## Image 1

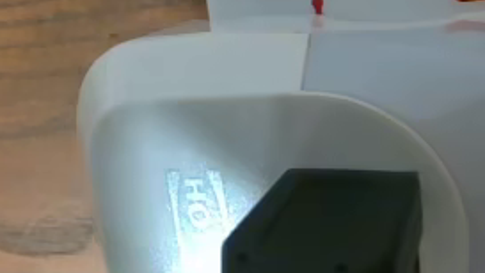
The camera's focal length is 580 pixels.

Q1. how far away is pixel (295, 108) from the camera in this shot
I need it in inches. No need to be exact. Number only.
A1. 3

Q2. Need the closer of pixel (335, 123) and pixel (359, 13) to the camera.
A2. pixel (335, 123)

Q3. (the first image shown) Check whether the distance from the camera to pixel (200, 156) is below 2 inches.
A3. No.

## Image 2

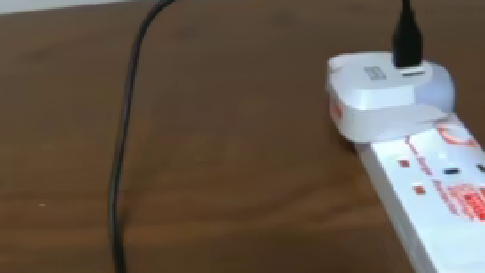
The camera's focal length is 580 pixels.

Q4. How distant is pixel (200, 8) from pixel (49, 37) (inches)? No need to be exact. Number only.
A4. 6

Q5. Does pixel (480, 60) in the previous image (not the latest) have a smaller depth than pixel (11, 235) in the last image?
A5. Yes.

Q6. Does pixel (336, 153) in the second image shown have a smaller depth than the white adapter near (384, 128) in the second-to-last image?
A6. No.

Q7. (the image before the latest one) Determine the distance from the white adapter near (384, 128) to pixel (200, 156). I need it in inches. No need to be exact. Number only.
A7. 1

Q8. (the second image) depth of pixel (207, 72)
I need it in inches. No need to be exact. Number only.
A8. 19

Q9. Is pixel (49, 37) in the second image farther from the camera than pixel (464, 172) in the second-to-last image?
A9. Yes.

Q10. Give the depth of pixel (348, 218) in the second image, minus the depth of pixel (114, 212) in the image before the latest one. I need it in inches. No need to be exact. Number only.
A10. 10

